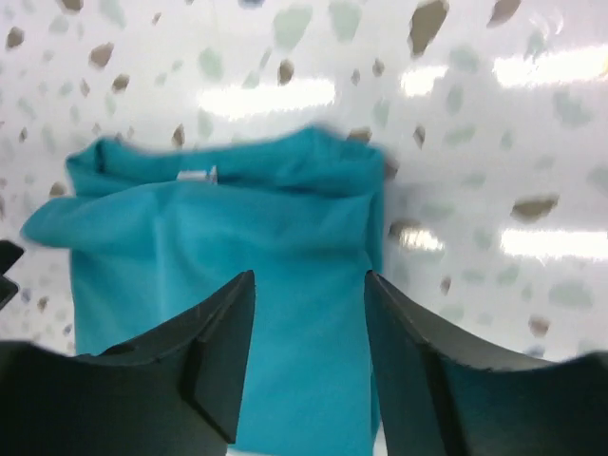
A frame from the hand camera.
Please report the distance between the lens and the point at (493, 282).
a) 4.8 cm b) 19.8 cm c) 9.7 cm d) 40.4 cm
b) 19.8 cm
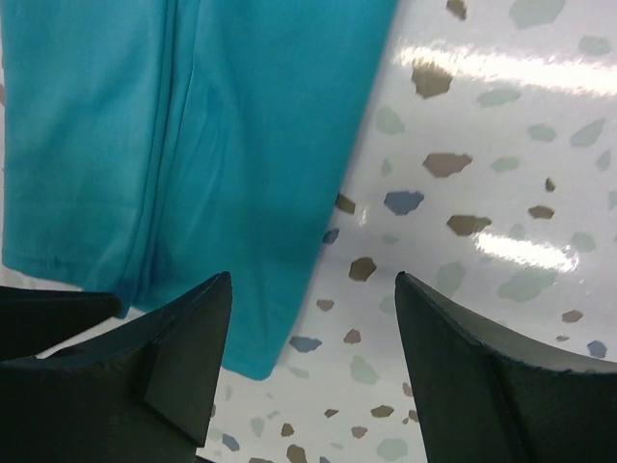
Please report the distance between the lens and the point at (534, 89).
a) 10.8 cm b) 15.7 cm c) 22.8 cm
b) 15.7 cm
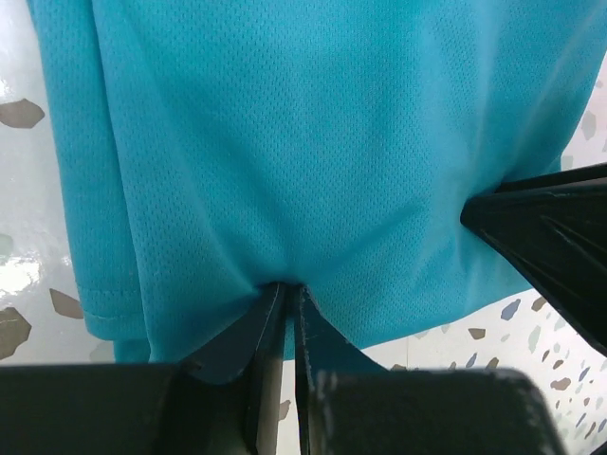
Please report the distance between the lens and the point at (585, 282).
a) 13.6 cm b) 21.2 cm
a) 13.6 cm
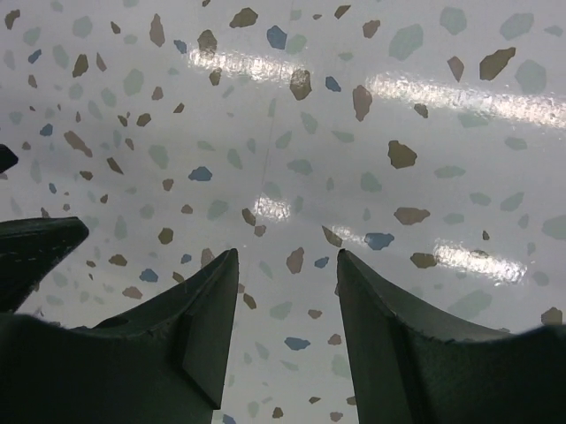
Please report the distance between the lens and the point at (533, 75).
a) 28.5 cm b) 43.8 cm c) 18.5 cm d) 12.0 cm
c) 18.5 cm
